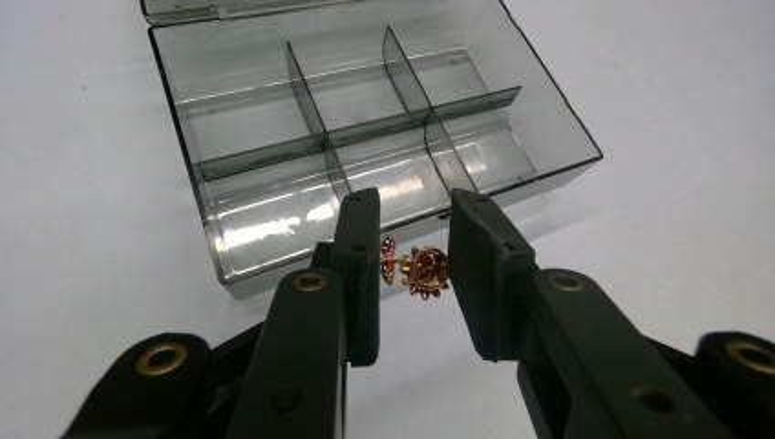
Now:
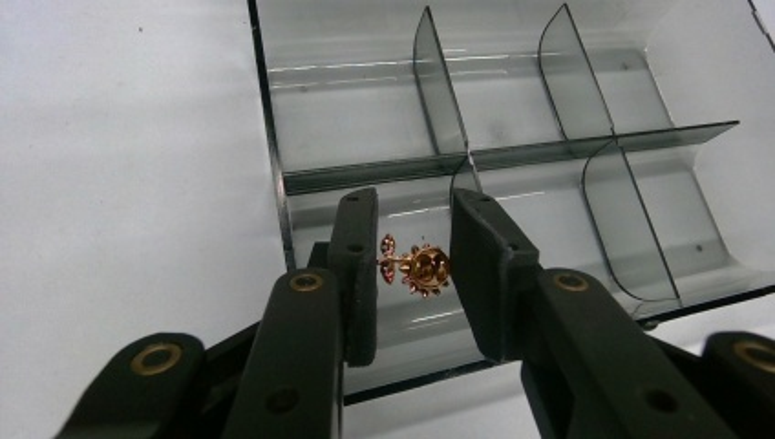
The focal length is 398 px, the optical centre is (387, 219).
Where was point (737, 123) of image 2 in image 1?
[520, 87]
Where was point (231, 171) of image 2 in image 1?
[164, 174]
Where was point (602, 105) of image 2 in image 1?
[421, 88]
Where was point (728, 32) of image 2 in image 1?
[501, 28]
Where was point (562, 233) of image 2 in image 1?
[415, 182]
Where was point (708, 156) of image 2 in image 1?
[515, 113]
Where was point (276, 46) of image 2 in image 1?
[188, 85]
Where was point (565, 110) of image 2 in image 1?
[406, 97]
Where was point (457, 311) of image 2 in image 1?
hidden
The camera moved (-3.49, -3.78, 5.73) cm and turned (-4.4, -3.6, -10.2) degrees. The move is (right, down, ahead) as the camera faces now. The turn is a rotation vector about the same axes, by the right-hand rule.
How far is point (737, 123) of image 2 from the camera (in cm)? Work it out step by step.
Match in image 1: (520, 87)
Lens distortion: small
Corrected for the turn = (520, 87) rotated by (4.4, 3.6, 10.2) degrees = (578, 78)
Shift in x = 578 - 737 = -159 px
Pixels from centre = 578 - 387 = 191 px
Depth = (focal length × move right - pixels from centre × move ahead) / shift = (398 × (-3.49) - 191 × 5.73) / (-159) = (-1389.02 - 1094.43) / (-159) = -2483.45 / (-159) = 15.6 cm
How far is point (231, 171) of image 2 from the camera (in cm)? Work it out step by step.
Match in image 1: (164, 174)
Lens distortion: small
Corrected for the turn = (164, 174) rotated by (4.4, 3.6, 10.2) degrees = (206, 109)
Shift in y = 109 - 171 = -62 px
Pixels from centre = 109 - 219 = -110 px
Depth = (focal length × move down - pixels from centre × move ahead) / shift = (398 × (-3.78) - (-110) × 5.73) / (-62) = (-1504.44 - (-630.3)) / (-62) = -874.14 / (-62) = 14.1 cm
